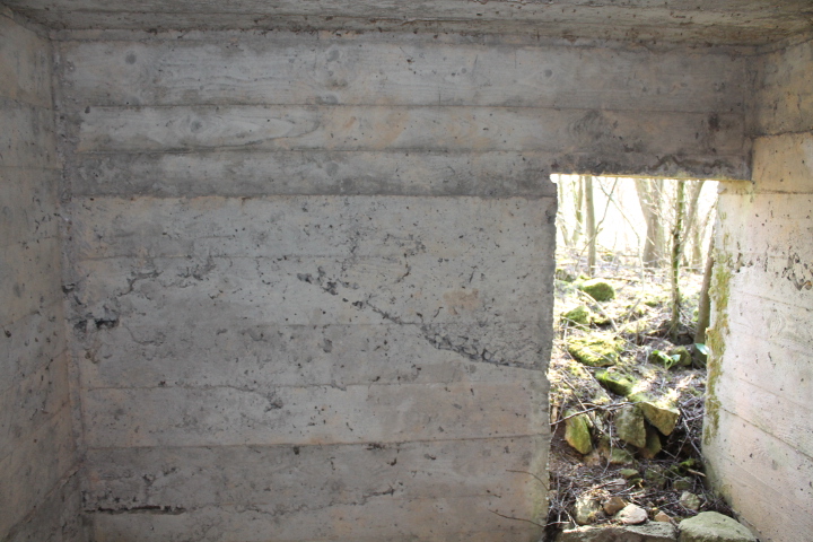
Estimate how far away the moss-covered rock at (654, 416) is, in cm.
342.2
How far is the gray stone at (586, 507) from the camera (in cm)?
298.8
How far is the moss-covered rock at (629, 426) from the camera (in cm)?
343.4
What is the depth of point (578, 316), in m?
4.84
